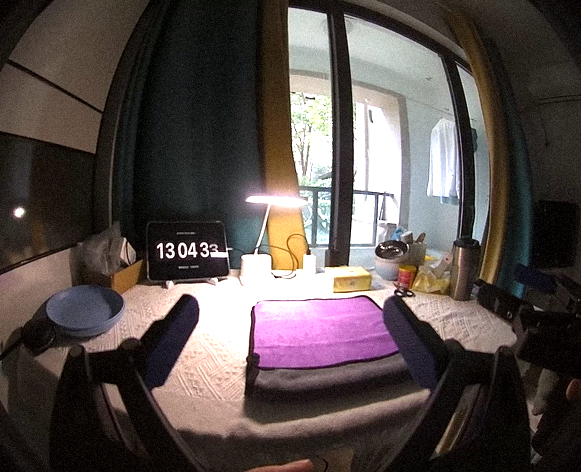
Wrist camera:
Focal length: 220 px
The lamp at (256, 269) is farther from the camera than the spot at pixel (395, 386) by 42.6 centimetres.
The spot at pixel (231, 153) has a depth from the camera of 63.7 centimetres.
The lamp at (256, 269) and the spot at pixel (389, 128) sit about 264.7 centimetres from each other.
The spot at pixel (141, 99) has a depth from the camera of 52.6 centimetres.
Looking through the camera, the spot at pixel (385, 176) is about 260.9 centimetres away.
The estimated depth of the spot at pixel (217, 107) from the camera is 60.7 centimetres.
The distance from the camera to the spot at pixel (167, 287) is 52.9 centimetres.
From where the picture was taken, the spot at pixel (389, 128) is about 238.6 centimetres away.
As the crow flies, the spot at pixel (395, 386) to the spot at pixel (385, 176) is 278.9 centimetres.
